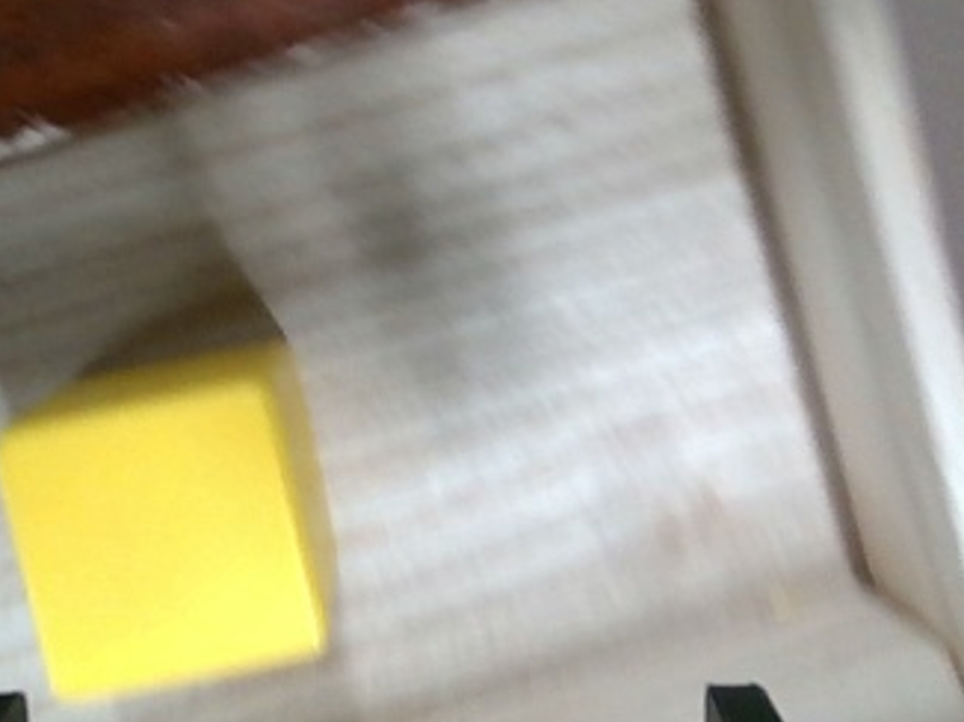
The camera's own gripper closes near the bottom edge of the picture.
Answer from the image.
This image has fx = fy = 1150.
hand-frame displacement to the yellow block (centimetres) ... 3.8 to the left, 2.3 up, 3.5 forward
